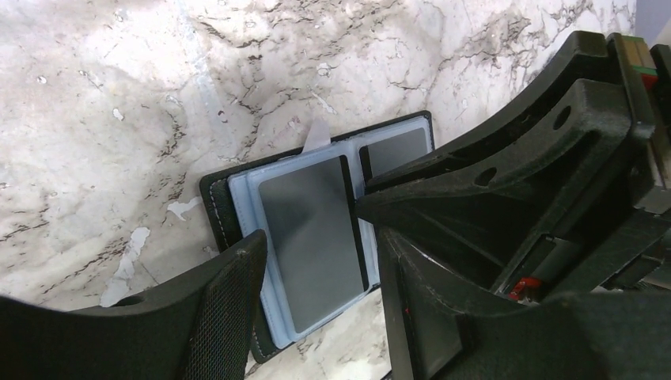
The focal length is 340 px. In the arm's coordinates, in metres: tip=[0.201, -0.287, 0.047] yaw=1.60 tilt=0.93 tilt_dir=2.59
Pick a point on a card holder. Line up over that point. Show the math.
Card holder: pixel (287, 194)
Where the gripper would land: (289, 224)
Error right in the image: about -0.001 m
Error up in the image: about 0.016 m
Image right, in the arm's axes = (cos(yaw), sin(yaw)) = (cos(1.60), sin(1.60)) = (-0.029, 1.000)
Image up, in the arm's axes = (-sin(yaw), cos(yaw)) = (-1.000, -0.029)
Move = error right * image right + error up * image up = -0.001 * (-0.029, 1.000) + 0.016 * (-1.000, -0.029) = (-0.016, -0.001) m
Target = tip + move = (0.201, -0.287) + (-0.016, -0.001) = (0.185, -0.288) m
Distance to move = sqrt((-0.016)^2 + (-0.001)^2) = 0.016 m
Lined up to begin with (within 0.02 m)? 0.016 < 0.02, so yes
